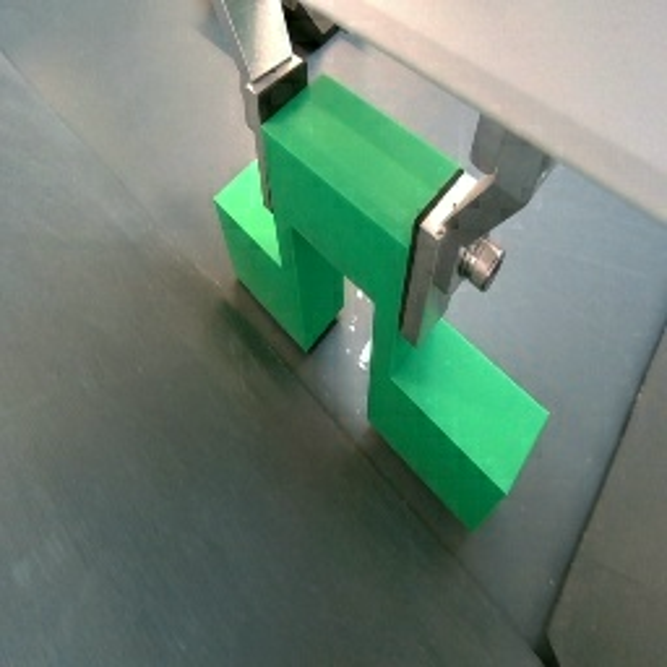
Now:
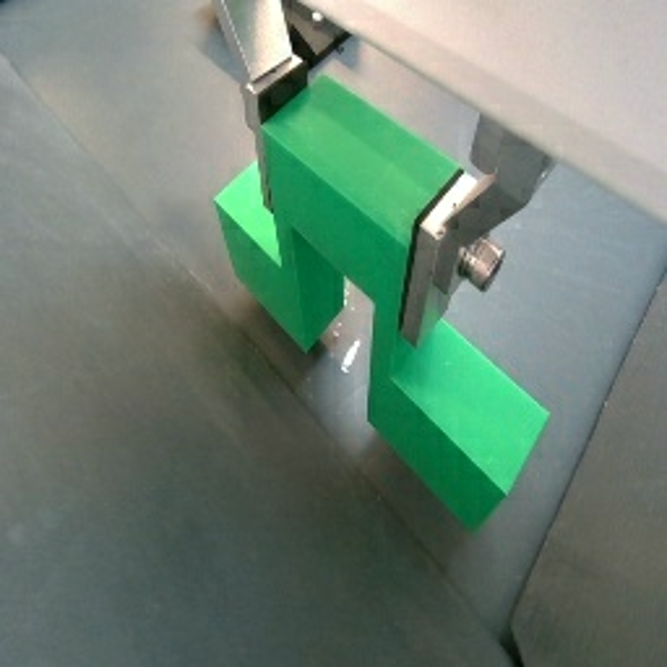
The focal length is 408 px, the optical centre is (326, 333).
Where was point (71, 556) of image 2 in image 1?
[82, 592]
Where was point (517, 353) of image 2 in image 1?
[542, 343]
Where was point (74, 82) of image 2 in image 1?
[68, 67]
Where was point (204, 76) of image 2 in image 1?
[205, 59]
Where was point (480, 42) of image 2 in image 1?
on the gripper
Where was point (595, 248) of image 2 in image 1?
[620, 231]
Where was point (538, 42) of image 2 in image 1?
on the gripper
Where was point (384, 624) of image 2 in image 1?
[419, 643]
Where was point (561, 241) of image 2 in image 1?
[584, 224]
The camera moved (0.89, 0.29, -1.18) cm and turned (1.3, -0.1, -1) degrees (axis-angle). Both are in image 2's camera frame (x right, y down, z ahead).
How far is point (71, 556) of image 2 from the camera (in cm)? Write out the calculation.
Match in image 1: (82, 592)
Lens distortion: small, but non-square pixels can throw off triangulation
Depth by eye ~ 10.4 cm
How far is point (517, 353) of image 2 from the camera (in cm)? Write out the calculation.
Match in image 1: (542, 343)
Lens distortion: small
Without the rotation = (542, 343) rotated by (-1.3, 0.1, 1) degrees = (543, 356)
Disparity in x = 543 - 517 = 26 px
Pixels from centre = 543 - 326 = 217 px
Depth = (focal length * move right - pixels from centre * move ahead) / disparity = (408 * 0.89 - 217 * (-1.18)) / 26 = (363.12 - (-256.06)) / 26 = 619.18 / 26 = 23.8 cm
